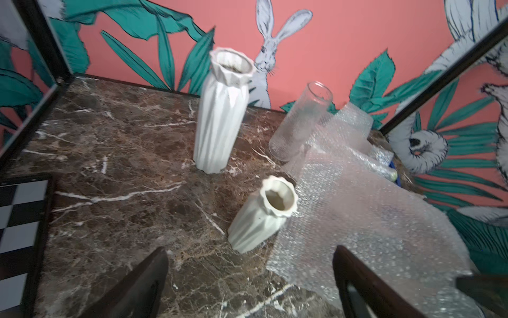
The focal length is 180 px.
Operator: How far away from the fingertips is the short white ribbed vase at <268, 207>? Give it in centimeters. Reply in plain English.
Robot: The Euclidean distance from the gripper fingertips to the short white ribbed vase at <268, 207> is 11.7 centimetres.
Operator: How far away from the fingertips is the tall white ribbed vase at <225, 92>? Give it in centimeters. Reply in plain English.
Robot: The Euclidean distance from the gripper fingertips to the tall white ribbed vase at <225, 92> is 22.0 centimetres.
